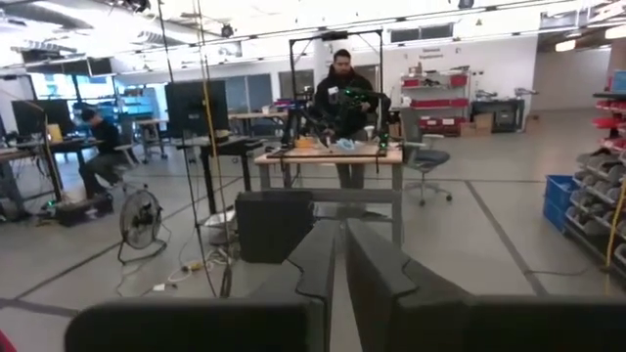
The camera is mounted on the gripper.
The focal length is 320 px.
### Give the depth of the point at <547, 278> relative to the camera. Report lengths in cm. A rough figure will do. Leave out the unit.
225

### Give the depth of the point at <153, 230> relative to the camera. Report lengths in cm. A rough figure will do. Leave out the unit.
338

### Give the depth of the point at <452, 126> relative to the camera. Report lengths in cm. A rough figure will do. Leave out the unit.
635

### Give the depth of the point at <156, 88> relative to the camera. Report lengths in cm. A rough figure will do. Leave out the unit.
564

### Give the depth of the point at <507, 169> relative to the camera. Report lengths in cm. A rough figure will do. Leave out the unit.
477

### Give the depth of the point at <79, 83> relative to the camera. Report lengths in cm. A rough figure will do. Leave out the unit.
543

